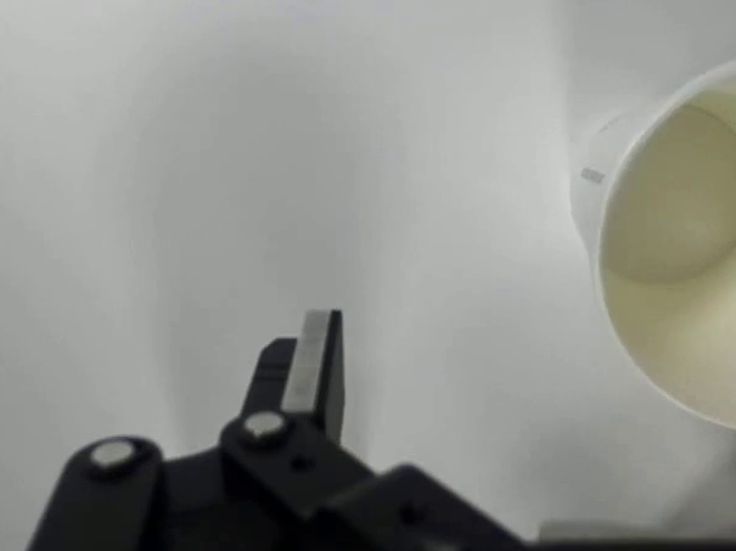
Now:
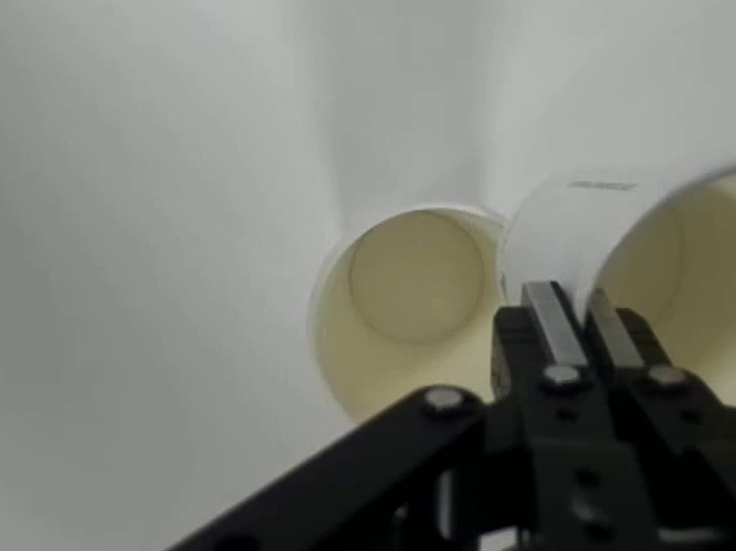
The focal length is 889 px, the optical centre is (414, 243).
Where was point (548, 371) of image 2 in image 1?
on the gripper
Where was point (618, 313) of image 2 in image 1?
on the gripper
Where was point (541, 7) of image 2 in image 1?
[434, 213]
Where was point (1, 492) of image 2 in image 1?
out of view
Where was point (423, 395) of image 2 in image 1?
on the gripper
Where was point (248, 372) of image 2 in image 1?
out of view
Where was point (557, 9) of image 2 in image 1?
[454, 215]
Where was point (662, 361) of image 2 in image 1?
on the gripper
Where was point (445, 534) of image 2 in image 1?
on the gripper
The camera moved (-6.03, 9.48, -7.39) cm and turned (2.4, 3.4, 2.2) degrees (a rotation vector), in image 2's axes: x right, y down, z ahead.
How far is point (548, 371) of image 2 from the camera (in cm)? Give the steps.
In image 1: it moves with the camera, so can't triangulate
Depth by eye ≈ 13.2 cm
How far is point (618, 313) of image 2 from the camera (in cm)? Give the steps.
In image 1: it moves with the camera, so can't triangulate
Depth by eye ≈ 15.7 cm
